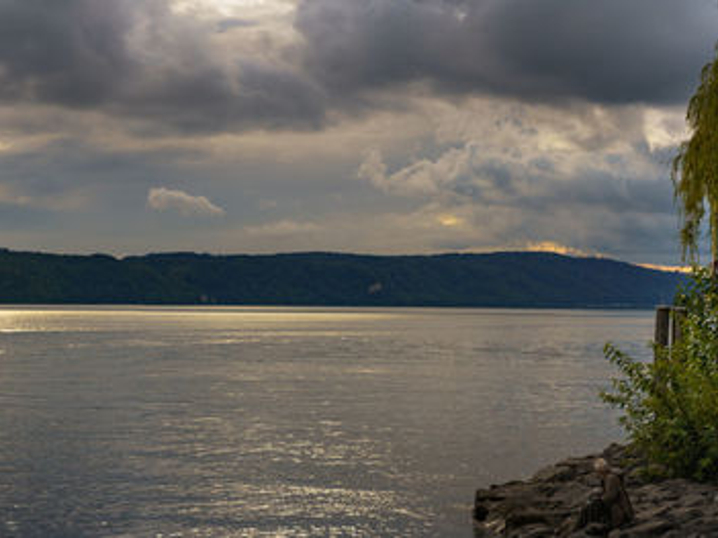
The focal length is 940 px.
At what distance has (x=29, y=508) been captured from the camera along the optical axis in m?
22.3

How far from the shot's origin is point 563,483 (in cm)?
2274

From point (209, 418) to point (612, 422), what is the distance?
57.4 feet

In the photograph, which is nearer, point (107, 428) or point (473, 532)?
point (473, 532)

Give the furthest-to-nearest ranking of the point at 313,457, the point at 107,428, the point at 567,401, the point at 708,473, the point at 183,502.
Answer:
1. the point at 567,401
2. the point at 107,428
3. the point at 313,457
4. the point at 183,502
5. the point at 708,473

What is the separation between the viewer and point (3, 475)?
26.5 meters

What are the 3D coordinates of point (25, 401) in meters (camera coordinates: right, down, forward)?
(-17.24, 6.88, 47.58)

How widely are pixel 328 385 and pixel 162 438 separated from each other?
2477 centimetres

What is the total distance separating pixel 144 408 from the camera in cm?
4500

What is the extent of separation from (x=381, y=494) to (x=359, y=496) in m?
0.69

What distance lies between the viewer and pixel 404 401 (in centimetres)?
4905

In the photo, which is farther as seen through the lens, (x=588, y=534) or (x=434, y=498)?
(x=434, y=498)

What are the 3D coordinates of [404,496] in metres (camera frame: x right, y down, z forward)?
(1.15, 5.90, 24.53)

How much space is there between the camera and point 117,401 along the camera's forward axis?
156ft

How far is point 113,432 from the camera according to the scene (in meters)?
36.2

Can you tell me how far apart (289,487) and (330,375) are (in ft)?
138

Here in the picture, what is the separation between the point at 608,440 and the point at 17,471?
2095 cm

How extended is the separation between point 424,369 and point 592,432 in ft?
121

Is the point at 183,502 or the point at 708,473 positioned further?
the point at 183,502

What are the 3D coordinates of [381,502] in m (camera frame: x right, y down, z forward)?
(0.55, 5.88, 23.75)

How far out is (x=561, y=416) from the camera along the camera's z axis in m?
43.8

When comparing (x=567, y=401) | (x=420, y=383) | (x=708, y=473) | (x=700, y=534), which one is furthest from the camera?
(x=420, y=383)

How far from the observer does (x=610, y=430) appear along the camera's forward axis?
38360mm
